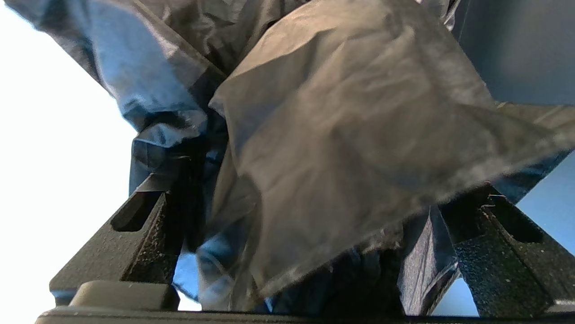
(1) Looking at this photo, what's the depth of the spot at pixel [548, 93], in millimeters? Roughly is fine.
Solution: about 276 mm
